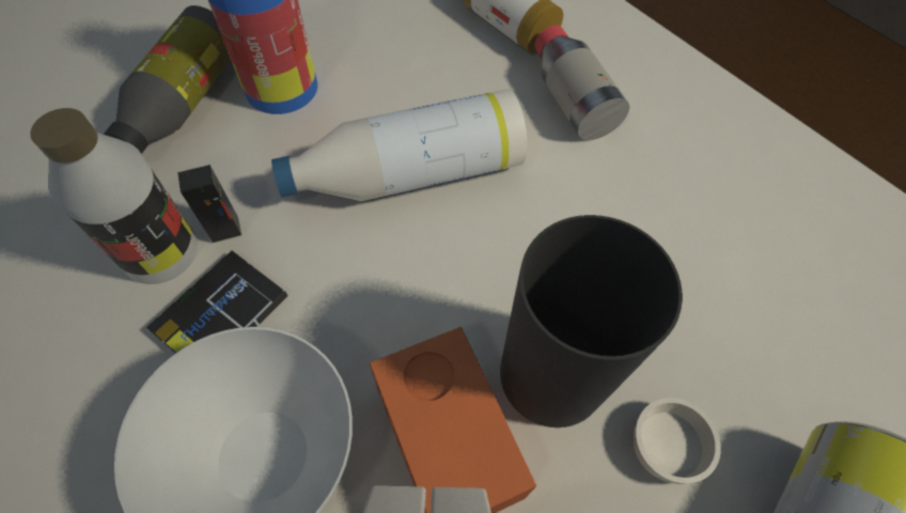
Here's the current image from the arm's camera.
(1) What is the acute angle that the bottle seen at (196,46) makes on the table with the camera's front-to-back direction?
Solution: Around 16°
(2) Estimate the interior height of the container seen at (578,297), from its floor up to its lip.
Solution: Around 13.9 centimetres
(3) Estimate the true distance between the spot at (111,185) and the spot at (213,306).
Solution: Around 10.8 centimetres
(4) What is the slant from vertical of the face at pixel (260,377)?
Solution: Around 36°
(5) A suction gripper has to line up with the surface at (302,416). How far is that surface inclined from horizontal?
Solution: Around 50°
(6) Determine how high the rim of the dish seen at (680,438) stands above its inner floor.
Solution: Around 1.5 centimetres
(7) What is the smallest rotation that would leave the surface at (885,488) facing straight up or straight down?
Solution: Around 15°
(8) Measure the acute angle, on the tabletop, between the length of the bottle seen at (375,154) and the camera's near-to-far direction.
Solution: Around 72°
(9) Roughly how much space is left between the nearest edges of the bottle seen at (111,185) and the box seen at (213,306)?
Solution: Around 2.0 centimetres
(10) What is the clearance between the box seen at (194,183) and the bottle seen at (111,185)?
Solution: Around 1.1 centimetres
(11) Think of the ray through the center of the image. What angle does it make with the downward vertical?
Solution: Around 30°
